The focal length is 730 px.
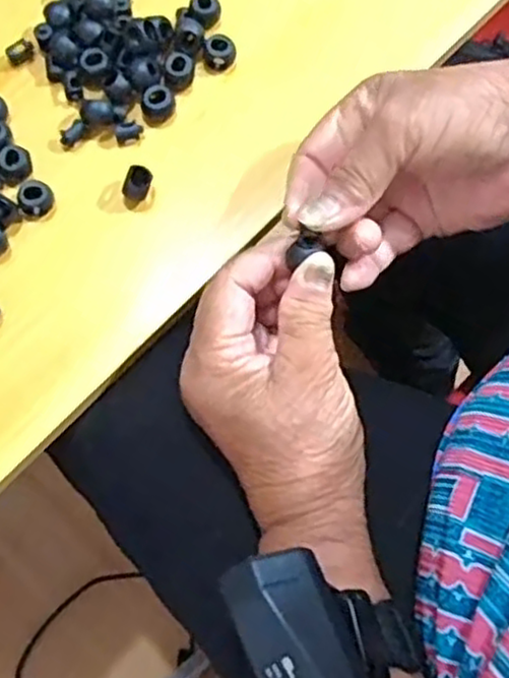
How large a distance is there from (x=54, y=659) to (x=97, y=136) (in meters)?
0.636

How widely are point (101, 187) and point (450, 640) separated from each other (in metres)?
0.267

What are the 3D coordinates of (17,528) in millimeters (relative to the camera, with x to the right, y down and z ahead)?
(-267, 214, 811)

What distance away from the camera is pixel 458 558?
0.278 metres

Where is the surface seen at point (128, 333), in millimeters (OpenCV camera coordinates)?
(-63, -2, 361)

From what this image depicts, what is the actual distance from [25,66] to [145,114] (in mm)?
73

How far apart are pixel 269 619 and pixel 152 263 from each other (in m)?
0.194

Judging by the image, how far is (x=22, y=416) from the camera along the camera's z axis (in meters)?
0.346

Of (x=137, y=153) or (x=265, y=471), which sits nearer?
(x=265, y=471)

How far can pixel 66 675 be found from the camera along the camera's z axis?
794mm

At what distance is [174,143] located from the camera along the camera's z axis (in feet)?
1.264

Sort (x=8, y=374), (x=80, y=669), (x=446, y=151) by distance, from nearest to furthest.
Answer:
(x=446, y=151) → (x=8, y=374) → (x=80, y=669)

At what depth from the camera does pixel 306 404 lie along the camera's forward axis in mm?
300

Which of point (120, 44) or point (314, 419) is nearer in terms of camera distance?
point (314, 419)

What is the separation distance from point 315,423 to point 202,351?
0.193ft

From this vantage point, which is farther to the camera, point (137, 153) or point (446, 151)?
point (137, 153)

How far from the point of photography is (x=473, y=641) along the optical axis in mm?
241

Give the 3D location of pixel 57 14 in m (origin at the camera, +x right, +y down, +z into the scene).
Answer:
(-0.104, -0.171, 0.386)

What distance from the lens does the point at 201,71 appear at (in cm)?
39.5

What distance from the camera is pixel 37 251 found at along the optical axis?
36.9 cm

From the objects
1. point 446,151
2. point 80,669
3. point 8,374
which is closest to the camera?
point 446,151

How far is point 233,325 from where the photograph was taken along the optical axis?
0.319 m

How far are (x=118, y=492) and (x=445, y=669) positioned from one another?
0.179 meters
